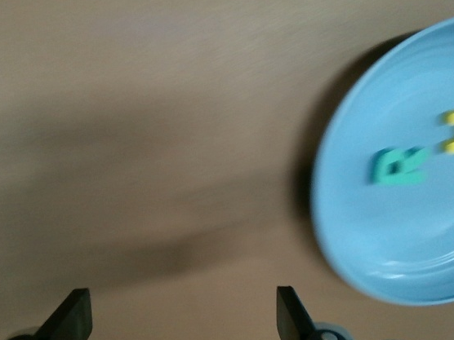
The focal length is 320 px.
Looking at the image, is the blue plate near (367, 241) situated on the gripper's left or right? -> Right.
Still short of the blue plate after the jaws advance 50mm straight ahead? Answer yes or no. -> Yes.
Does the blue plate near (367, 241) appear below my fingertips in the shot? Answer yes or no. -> No.
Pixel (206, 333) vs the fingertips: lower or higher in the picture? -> Lower.
